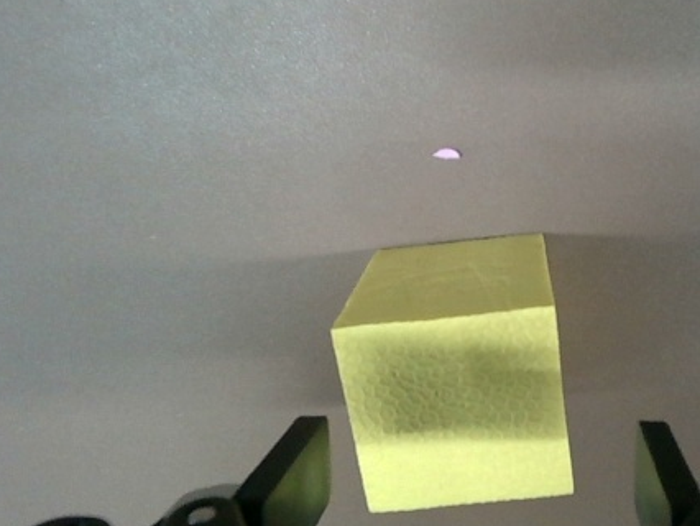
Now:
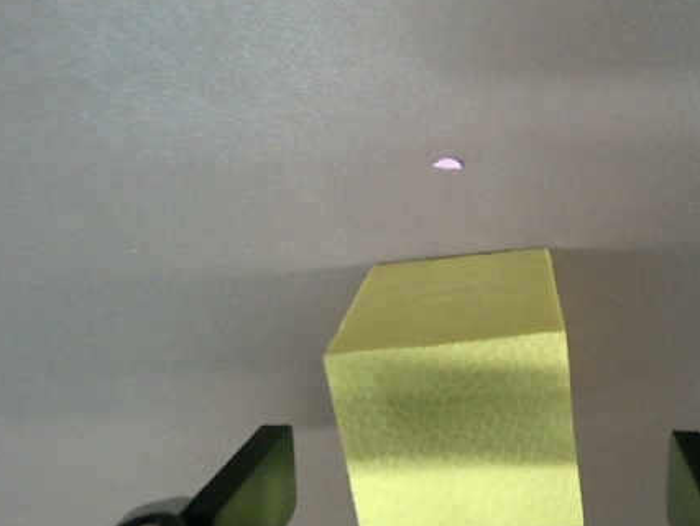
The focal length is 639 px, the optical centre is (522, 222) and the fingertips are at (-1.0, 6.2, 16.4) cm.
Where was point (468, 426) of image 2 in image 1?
[465, 395]
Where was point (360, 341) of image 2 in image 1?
[364, 316]
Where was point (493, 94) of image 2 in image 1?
[490, 88]
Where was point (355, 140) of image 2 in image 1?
[360, 131]
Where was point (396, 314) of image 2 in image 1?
[398, 294]
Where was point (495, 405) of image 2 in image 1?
[490, 375]
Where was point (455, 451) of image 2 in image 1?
[454, 418]
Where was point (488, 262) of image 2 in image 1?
[485, 246]
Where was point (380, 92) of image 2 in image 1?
[383, 86]
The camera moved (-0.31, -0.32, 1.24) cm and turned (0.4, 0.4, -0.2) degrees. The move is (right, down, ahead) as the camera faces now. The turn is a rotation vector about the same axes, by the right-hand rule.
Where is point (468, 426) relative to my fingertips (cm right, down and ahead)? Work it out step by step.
Match in image 1: (465, 395)
Lens distortion: small
Corrected for the turn = (465, 395) rotated by (-0.4, -0.4, 0.2) degrees = (460, 400)
Shift in y = 400 - 426 = -26 px
Pixels from centre = 400 - 222 = 178 px
Depth = (focal length · move down - pixels from centre · move ahead) / shift = (639 · (-0.32) - 178 · 1.24) / (-26) = (-204.48 - 220.72) / (-26) = -425.2 / (-26) = 16.4 cm
Right of the camera = (x - centre x) · depth / focal length = (468 - 522) · 16.4 / 639 = -1.4 cm
Down from the camera = (y - centre y) · depth / focal length = (426 - 222) · 16.4 / 639 = 5.2 cm
From the fingertips = (right, down, depth) - fingertips = (-1.4, 5.2, 16.4) - (-1.0, 6.2, 16.4) = (-0.4, -1.0, 0.0) cm
Would closing now pinch that exact spot? maybe
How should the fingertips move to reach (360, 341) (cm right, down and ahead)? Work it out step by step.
Match in image 1: (364, 316)
Lens distortion: small
Corrected for the turn = (364, 316) rotated by (-0.4, -0.4, 0.2) degrees = (359, 320)
Shift in y = 320 - 341 = -21 px
Pixels from centre = 320 - 222 = 98 px
Depth = (focal length · move down - pixels from centre · move ahead) / shift = (639 · (-0.32) - 98 · 1.24) / (-21) = (-204.48 - 121.52) / (-21) = -326 / (-21) = 15.5 cm
Right of the camera = (x - centre x) · depth / focal length = (360 - 522) · 15.5 / 639 = -3.9 cm
Down from the camera = (y - centre y) · depth / focal length = (341 - 222) · 15.5 / 639 = 2.9 cm
From the fingertips = (right, down, depth) - fingertips = (-3.9, 2.9, 15.5) - (-1.0, 6.2, 16.4) = (-2.9, -3.3, -0.9) cm
Would closing now pinch that exact spot? no
